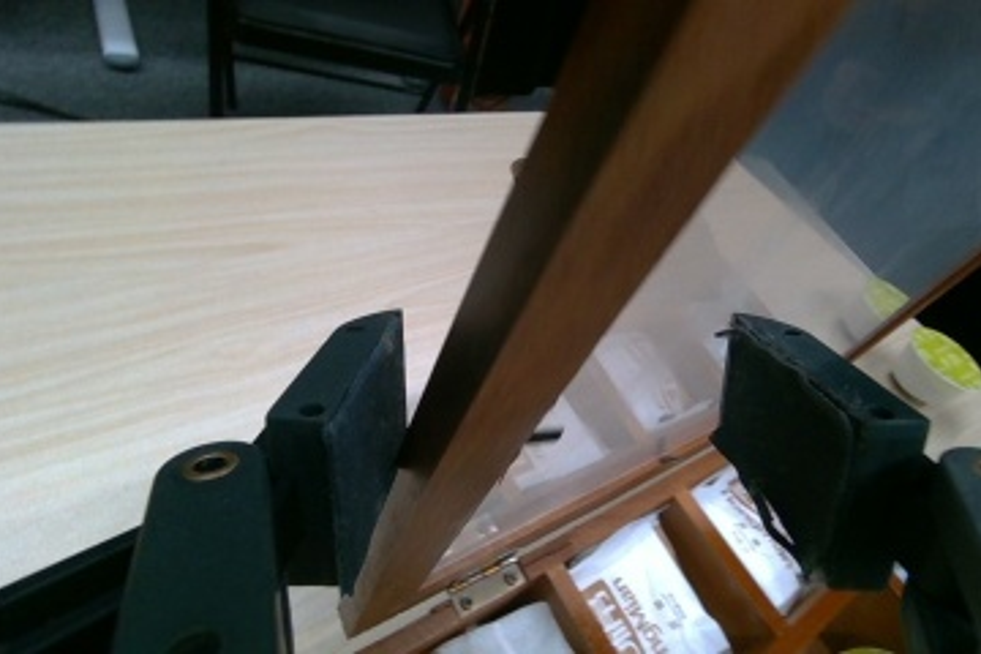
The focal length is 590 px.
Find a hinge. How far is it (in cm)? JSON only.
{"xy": [480, 589], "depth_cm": 17.6}
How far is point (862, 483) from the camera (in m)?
0.069
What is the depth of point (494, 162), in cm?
43.2
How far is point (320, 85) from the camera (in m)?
1.504
